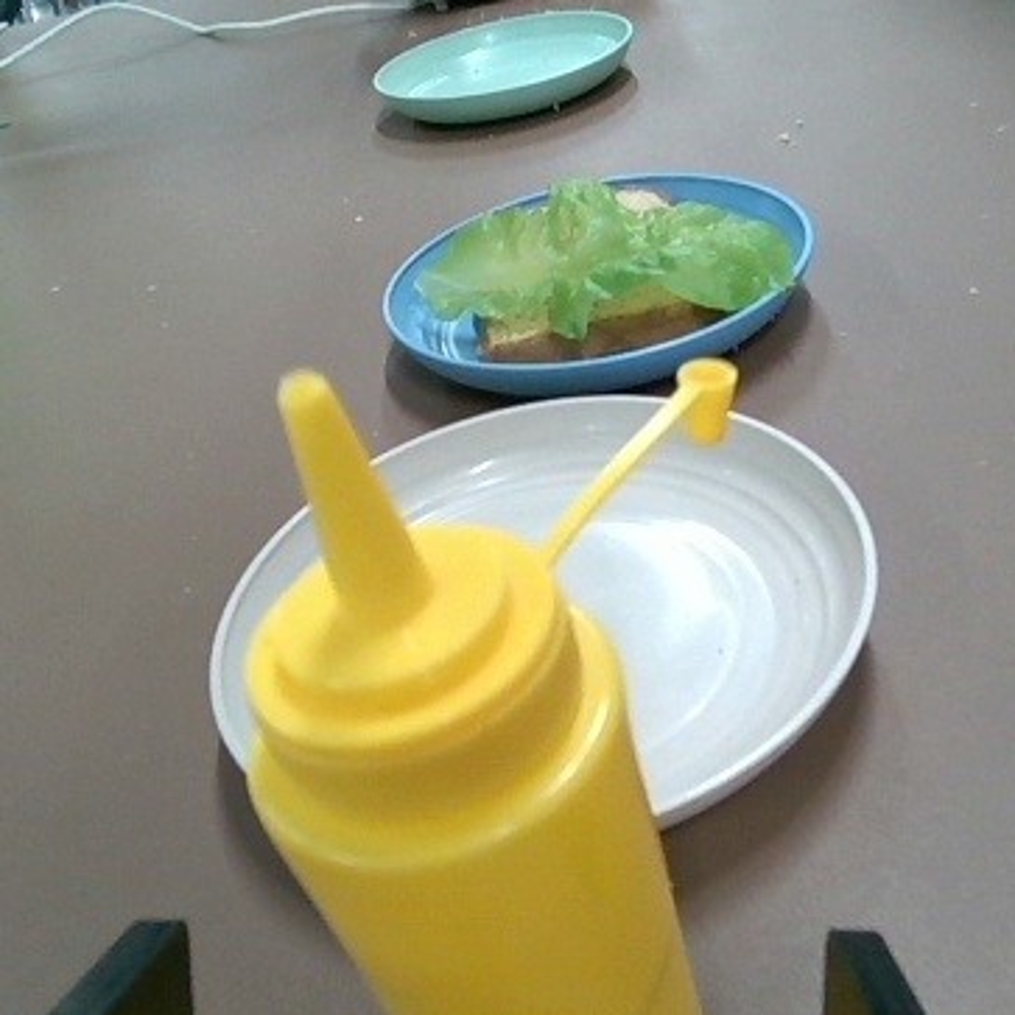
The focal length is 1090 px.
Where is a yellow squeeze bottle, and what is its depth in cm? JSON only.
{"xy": [448, 789], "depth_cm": 11.4}
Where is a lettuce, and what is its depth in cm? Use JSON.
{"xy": [555, 258], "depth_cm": 47.7}
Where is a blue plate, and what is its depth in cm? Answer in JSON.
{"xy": [443, 345], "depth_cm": 47.5}
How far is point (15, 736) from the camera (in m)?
0.349
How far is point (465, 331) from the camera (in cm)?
48.7
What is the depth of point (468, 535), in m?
0.131
